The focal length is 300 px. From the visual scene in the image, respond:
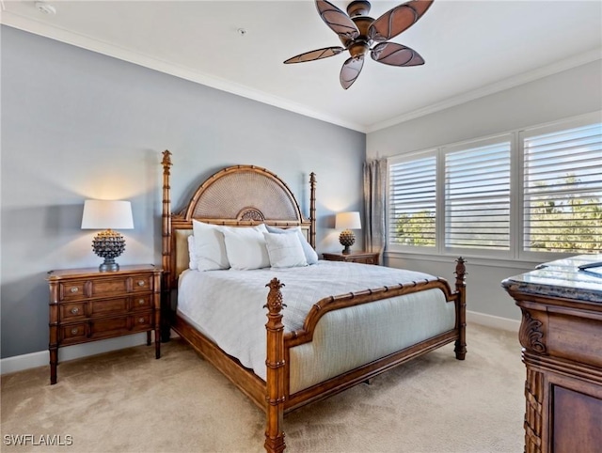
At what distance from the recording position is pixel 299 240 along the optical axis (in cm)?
352

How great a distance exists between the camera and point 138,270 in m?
2.68

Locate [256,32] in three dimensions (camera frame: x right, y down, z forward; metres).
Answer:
(-0.40, -1.73, 2.71)

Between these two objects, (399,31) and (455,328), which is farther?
(455,328)

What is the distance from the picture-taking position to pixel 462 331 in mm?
2785

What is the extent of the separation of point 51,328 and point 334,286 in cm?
218

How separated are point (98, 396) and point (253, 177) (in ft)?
8.80

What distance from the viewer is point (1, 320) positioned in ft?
8.21

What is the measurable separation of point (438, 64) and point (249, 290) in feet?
10.0

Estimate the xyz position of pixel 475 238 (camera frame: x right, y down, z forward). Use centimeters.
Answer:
(225, 15, 392)

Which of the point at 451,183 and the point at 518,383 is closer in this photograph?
the point at 518,383

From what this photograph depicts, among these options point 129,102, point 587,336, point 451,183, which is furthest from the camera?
point 451,183

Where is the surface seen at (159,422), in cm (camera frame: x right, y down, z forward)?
(-86, 120, 186)

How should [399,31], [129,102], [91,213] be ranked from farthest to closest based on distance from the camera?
1. [129,102]
2. [91,213]
3. [399,31]

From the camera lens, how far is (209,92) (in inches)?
142

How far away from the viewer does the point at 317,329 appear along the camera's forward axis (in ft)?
5.86

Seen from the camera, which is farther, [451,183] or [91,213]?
[451,183]

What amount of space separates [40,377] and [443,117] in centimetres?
525

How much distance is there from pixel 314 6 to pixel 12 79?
259cm

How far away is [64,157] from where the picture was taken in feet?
9.04

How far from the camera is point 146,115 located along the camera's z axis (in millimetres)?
3182

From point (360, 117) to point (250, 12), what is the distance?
9.06 feet

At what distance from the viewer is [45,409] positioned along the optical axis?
6.53 ft
